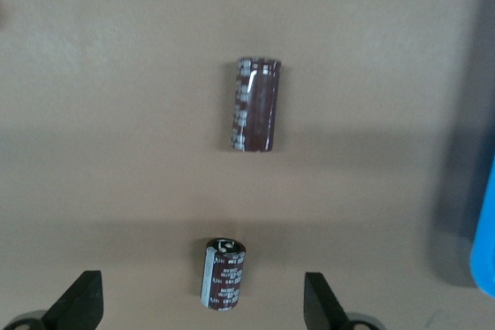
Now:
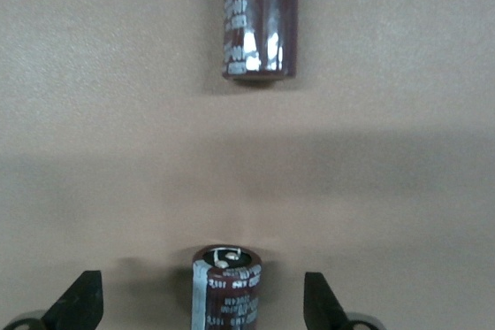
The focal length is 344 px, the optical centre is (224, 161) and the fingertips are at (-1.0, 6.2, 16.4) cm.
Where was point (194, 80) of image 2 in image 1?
[213, 142]
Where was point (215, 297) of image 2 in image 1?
[218, 268]
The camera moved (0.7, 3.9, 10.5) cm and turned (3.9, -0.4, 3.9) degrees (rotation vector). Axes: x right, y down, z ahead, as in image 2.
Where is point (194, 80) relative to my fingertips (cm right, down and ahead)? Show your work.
In image 1: (213, 142)
Lens distortion: small
Without the rotation = (213, 142) rotated by (-3.9, 0.4, -3.9) degrees = (215, 166)
Disparity in y = 166 - 80 = 86 px
Pixels from centre = 166 - 161 = 5 px
Depth = (focal length * move down - pixels from centre * move ahead) / disparity = (344 * 3.9 - 5 * 10.5) / 86 = (1341.6 - 52.5) / 86 = 1289.1 / 86 = 15.0 cm
Right of the camera = (x - centre x) * depth / focal length = (194 - 224) * 15.0 / 344 = -1.3 cm
Down from the camera = (y - centre y) * depth / focal length = (80 - 161) * 15.0 / 344 = -3.5 cm
From the fingertips = (right, down, depth) - fingertips = (-1.3, -3.5, 15.0) - (-1.0, 6.2, 16.4) = (-0.3, -9.7, -1.4) cm
Would closing now pinch that exact spot? no
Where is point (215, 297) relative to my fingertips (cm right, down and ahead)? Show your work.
In image 1: (218, 268)
Lens distortion: small
Without the rotation = (218, 268) rotated by (-3.9, 0.4, -3.9) degrees = (229, 294)
Disparity in x = 229 - 215 = 14 px
Pixels from centre = 229 - 224 = 5 px
Depth = (focal length * move right - pixels from centre * move ahead) / disparity = (344 * 0.7 - 5 * 10.5) / 14 = (240.8 - 52.5) / 14 = 188.3 / 14 = 13.5 cm
Right of the camera = (x - centre x) * depth / focal length = (215 - 224) * 13.5 / 344 = -0.4 cm
Down from the camera = (y - centre y) * depth / focal length = (297 - 161) * 13.5 / 344 = 5.3 cm
From the fingertips = (right, down, depth) - fingertips = (-0.4, 5.3, 13.5) - (-1.0, 6.2, 16.4) = (0.6, -0.9, -2.9) cm
Would closing now pinch that exact spot? maybe
